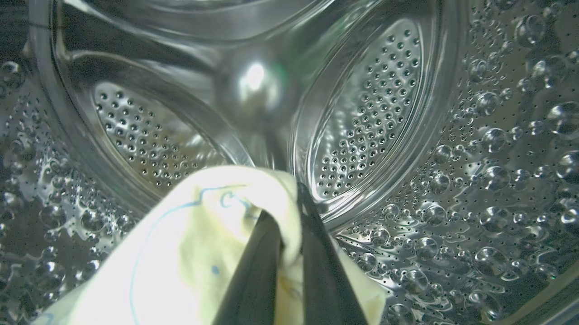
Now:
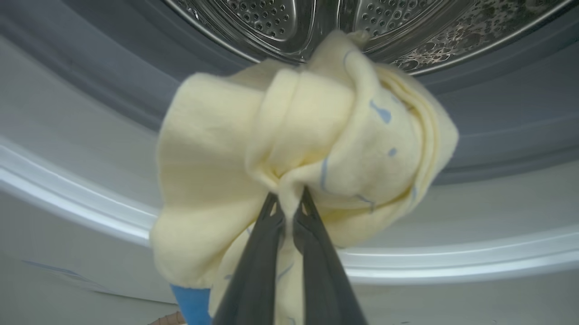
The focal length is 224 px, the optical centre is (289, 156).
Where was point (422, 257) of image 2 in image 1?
out of view
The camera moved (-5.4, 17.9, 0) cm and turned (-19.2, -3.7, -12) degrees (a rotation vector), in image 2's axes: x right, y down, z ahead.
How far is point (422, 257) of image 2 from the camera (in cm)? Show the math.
In image 1: out of view, so can't triangulate
Depth by eye ≈ 14.7 cm
